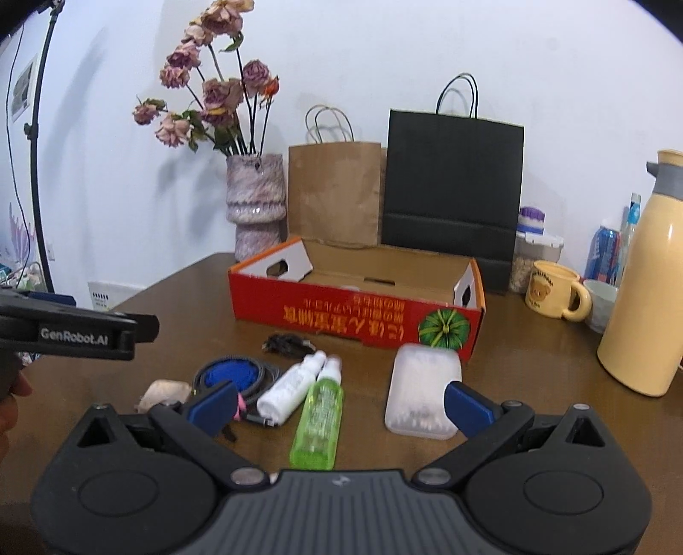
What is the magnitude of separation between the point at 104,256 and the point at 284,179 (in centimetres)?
81.8

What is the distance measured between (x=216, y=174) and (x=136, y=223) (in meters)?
0.370

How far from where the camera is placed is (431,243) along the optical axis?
56.3cm

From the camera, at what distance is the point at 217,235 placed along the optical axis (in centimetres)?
79.6

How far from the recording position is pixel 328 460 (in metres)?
0.202

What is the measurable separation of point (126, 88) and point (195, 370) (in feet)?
3.275

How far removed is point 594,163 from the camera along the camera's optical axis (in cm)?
49.2

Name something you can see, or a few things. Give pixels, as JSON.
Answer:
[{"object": "cream thermos", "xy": [645, 278]}]

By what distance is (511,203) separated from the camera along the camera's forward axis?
49.2cm

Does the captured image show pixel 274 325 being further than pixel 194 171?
No

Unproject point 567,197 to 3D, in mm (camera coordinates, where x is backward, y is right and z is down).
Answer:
(-547, 504, -250)

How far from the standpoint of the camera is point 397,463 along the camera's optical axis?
0.224 meters

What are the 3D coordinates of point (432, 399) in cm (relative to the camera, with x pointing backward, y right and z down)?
(-24.2, 7.3, 7.3)

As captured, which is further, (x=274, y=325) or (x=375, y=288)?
(x=375, y=288)

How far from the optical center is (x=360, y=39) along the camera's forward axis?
0.511 metres

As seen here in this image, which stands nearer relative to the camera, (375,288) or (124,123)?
(375,288)

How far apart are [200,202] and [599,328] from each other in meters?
0.958

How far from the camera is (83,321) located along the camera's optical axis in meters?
0.111
